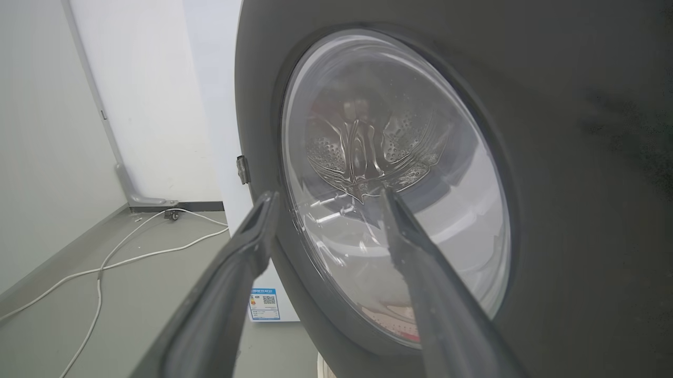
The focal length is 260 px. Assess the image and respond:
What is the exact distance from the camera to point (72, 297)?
0.763 m

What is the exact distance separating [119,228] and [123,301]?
0.477 metres

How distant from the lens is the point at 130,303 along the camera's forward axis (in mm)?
747

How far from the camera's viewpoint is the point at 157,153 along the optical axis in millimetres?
1075

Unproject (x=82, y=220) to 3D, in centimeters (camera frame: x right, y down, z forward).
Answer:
(-93.6, 14.4, 92.4)

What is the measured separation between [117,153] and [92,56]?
0.376m

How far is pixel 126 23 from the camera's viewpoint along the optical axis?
2.828ft

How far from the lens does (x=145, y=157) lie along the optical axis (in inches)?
42.60

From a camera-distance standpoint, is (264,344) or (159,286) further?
(159,286)

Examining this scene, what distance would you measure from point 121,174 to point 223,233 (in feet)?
1.713

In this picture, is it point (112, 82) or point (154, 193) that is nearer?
point (112, 82)

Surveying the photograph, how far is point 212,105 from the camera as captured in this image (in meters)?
0.421

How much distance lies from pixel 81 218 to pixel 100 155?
252 mm

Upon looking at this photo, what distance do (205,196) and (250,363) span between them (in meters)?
0.787

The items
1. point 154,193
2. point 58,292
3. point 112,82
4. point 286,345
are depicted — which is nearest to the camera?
point 286,345

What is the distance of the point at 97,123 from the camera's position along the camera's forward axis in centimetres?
97.8

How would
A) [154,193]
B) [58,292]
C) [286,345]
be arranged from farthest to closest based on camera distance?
[154,193]
[58,292]
[286,345]

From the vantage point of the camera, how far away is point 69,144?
87.4cm

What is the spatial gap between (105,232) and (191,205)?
0.334m

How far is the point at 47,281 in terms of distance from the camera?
0.798m

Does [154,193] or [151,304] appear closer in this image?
[151,304]

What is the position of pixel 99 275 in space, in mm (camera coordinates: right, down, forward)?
(-799, 319, 846)

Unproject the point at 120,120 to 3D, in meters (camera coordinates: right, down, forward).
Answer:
(-0.860, -0.248, 1.011)
